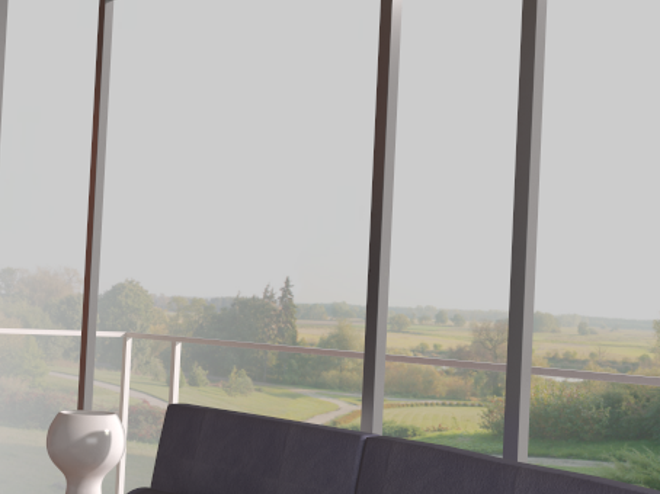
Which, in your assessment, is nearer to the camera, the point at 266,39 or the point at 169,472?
the point at 169,472

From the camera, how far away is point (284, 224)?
2251 cm

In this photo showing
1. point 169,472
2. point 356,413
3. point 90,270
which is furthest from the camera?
point 356,413

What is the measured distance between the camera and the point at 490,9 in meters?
22.6

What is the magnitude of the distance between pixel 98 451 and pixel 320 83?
762 inches

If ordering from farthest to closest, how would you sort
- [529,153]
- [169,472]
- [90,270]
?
[90,270] > [169,472] > [529,153]

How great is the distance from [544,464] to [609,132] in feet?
19.2

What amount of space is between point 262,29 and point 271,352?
5.66m

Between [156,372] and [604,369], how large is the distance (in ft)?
25.5

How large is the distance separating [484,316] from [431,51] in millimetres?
4716

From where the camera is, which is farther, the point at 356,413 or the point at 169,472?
the point at 356,413

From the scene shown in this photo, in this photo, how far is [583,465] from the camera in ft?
72.9

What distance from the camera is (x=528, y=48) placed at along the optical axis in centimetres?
316

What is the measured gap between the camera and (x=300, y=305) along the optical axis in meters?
22.4

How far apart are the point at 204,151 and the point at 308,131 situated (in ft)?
6.13

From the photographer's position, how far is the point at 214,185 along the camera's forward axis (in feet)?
74.1

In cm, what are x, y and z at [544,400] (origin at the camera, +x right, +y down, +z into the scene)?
(371, 265, 2227)

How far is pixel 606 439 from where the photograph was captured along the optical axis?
2222cm

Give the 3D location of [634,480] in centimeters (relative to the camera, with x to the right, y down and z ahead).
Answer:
(525, 402, 2218)

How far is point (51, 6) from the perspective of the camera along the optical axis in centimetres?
2278

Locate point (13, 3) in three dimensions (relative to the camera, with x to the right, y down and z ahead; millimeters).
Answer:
(-5579, -4295, 22797)

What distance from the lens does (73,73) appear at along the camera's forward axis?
22.7 m
